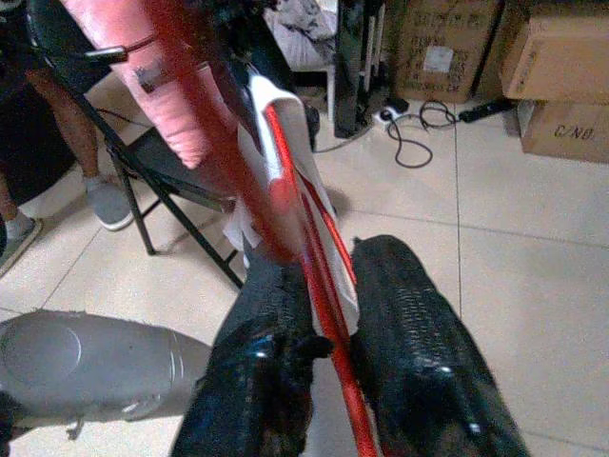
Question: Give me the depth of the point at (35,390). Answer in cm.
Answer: About 28.5 centimeters from the camera.

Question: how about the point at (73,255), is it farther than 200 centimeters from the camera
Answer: No.

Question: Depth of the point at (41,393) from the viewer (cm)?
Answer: About 28.8 centimeters from the camera.

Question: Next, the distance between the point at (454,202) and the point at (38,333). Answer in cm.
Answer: Close to 105.8 centimeters.

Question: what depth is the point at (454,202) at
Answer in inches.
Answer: Looks like 44.3 inches.

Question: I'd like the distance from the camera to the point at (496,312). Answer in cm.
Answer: Looks like 91.6 centimeters.

